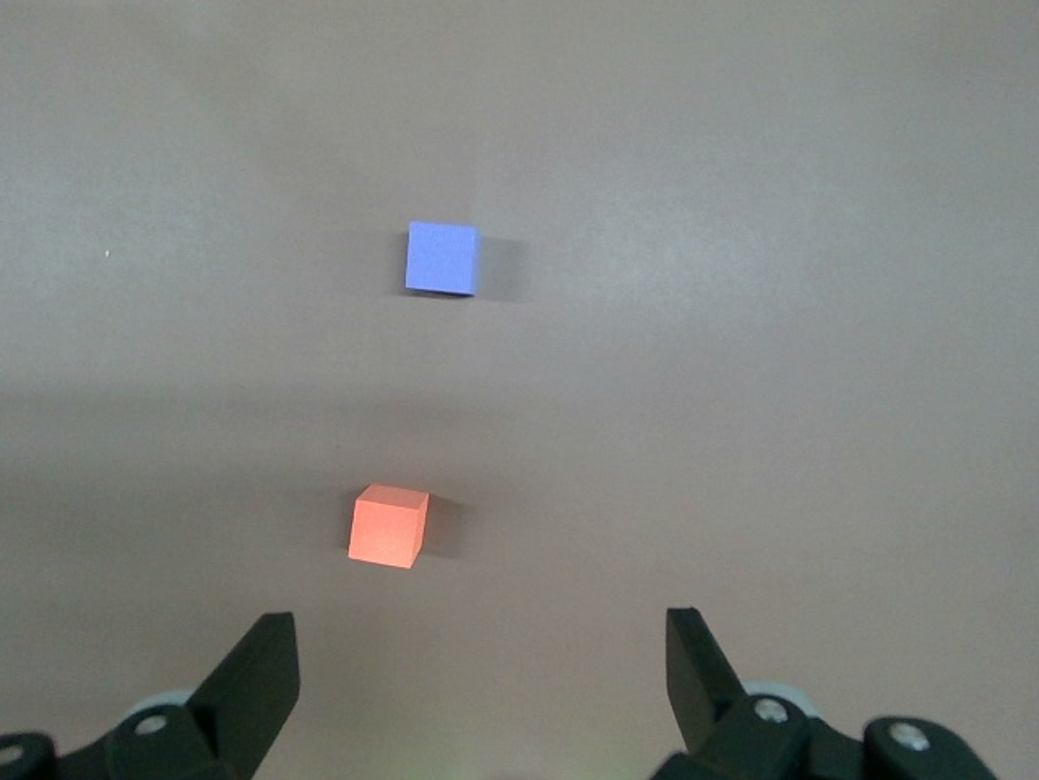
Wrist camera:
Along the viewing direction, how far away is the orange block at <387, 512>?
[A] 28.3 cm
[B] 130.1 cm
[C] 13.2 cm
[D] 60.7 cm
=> D
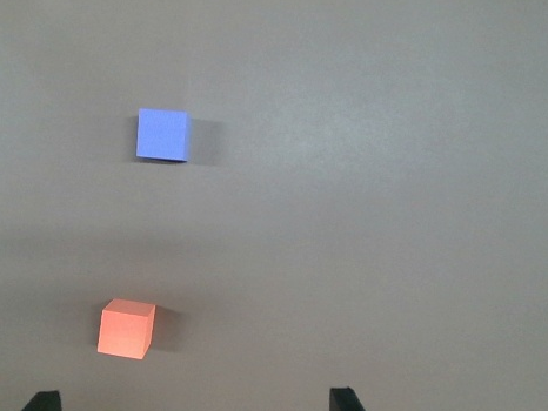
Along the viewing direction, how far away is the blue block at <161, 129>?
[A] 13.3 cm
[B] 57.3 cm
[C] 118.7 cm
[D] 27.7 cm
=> B
